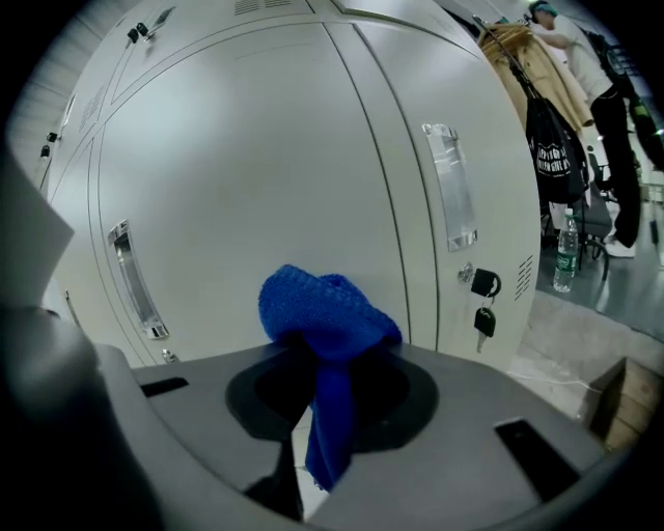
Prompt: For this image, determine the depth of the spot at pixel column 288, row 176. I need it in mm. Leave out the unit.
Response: 86

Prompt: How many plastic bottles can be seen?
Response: One bottle

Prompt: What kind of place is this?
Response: An indoor room with metal cabinets

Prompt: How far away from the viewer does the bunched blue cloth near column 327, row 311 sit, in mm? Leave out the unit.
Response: 73

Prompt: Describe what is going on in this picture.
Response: A gripper holds a bunched blue cloth in front of pale metal cabinets with shiny handles and keys in their locks. On the right, a person in a light top and dark trousers stands near some hanging clothes and a black bag, with a clear bottle on the floor.

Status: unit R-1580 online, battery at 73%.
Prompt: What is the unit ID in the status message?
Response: The unit ID is R-1580.

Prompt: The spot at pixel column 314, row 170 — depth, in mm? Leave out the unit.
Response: 87

